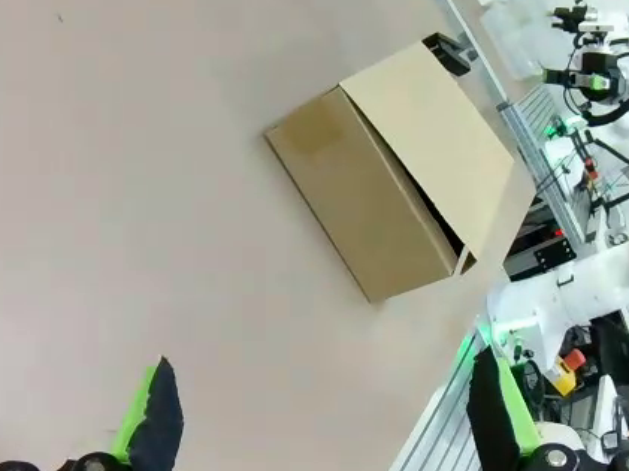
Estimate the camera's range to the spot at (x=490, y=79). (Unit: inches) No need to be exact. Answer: Estimated at 70 in.
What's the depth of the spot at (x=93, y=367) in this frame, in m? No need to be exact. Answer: It's 0.28 m away.
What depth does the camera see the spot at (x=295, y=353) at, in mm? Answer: The spot at (x=295, y=353) sits about 398 mm away.
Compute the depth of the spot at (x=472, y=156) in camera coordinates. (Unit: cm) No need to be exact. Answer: It's roughly 52 cm from the lens.
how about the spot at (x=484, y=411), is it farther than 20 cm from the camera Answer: No.
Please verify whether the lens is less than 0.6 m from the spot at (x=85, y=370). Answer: Yes.
